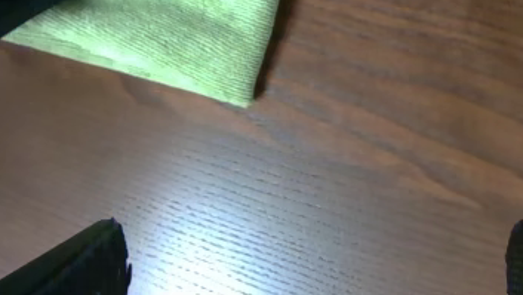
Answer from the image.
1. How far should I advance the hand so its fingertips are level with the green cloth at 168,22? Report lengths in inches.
6.7 in
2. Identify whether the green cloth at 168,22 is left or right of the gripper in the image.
left
